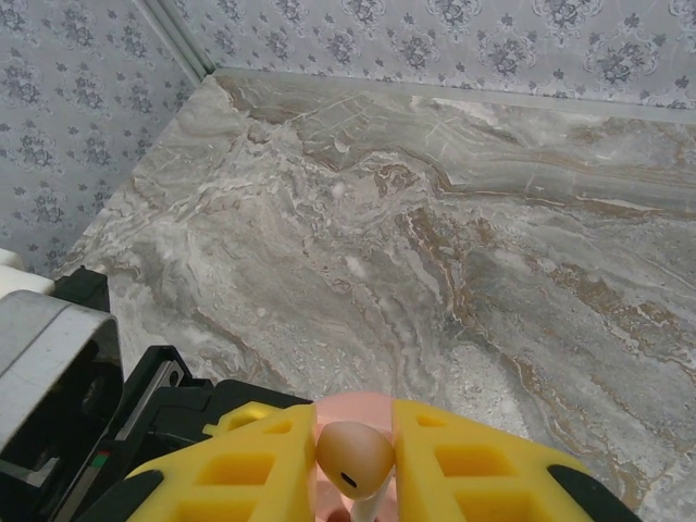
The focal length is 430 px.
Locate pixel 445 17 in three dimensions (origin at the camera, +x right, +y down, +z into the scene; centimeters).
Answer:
(10.3, -26.2, 45.6)

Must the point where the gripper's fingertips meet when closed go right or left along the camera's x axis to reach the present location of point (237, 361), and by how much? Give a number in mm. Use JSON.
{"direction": "left", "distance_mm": 118}

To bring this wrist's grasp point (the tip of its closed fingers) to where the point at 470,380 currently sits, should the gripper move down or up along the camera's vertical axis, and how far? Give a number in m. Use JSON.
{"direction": "down", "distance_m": 0.067}

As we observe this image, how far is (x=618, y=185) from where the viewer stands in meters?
0.408

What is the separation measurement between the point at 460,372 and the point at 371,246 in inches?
6.42

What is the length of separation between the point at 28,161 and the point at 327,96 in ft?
1.402

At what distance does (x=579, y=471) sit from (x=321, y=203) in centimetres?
46.6

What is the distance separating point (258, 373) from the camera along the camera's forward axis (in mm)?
429

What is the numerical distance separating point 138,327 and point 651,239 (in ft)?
1.795

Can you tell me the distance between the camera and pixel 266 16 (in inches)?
22.92

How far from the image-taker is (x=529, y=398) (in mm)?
344

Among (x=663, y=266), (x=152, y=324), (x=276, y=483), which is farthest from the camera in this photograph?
(x=152, y=324)

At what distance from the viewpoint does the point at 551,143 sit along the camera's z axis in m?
0.454

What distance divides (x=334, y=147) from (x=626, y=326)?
14.96 inches

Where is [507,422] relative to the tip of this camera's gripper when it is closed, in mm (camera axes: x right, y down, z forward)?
(126, 95, 246)

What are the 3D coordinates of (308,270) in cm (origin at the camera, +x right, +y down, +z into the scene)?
(-4.6, 1.1, 47.2)

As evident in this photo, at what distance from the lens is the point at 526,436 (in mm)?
331

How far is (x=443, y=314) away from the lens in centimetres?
40.0

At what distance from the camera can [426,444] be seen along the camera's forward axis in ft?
0.231

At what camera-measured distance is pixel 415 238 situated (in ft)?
1.473

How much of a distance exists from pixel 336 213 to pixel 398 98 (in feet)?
0.613

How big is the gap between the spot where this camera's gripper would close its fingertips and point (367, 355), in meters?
0.316

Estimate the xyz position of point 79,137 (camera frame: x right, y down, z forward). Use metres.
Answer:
(-0.406, -0.185, 0.633)

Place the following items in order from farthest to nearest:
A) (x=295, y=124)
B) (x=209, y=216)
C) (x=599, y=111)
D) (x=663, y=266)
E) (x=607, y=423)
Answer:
(x=295, y=124) → (x=209, y=216) → (x=599, y=111) → (x=663, y=266) → (x=607, y=423)

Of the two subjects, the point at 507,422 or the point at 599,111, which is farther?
the point at 599,111

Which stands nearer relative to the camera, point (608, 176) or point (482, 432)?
point (482, 432)

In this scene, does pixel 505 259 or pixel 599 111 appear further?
pixel 599 111
